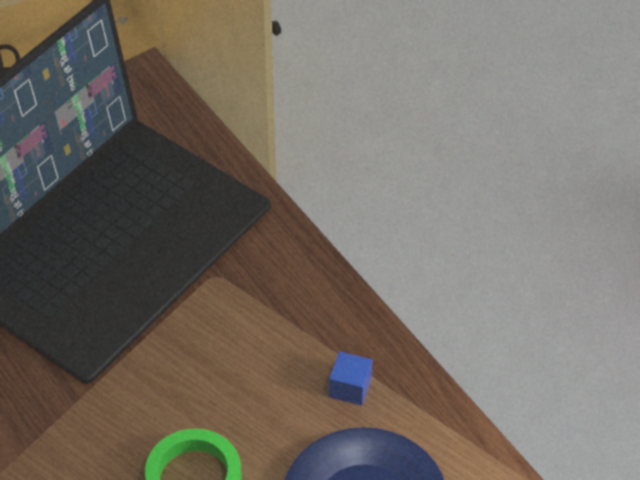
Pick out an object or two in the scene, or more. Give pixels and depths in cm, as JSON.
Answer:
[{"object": "laptop", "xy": [99, 202], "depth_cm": 208.8}]

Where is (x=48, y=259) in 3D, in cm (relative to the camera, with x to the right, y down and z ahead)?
(-32.6, 2.3, 203.2)

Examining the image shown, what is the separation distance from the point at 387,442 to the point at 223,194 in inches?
16.12

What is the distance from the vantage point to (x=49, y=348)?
1.95 m

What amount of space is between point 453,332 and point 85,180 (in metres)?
1.10

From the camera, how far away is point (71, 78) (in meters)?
2.04

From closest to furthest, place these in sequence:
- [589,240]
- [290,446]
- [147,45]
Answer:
1. [290,446]
2. [589,240]
3. [147,45]

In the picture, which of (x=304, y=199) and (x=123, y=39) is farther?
(x=123, y=39)

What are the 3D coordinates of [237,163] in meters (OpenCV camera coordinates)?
(-0.104, -0.097, 2.145)

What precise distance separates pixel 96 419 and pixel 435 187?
146.4 cm

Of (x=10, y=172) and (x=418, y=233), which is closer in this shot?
(x=10, y=172)

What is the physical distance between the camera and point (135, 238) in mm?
2054

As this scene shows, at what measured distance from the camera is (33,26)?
347.3 centimetres

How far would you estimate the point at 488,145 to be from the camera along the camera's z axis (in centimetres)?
332.5

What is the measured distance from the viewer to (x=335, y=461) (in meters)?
1.86

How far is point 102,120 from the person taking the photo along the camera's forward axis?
6.947ft

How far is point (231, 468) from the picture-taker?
183.9cm

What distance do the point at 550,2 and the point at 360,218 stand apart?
718mm
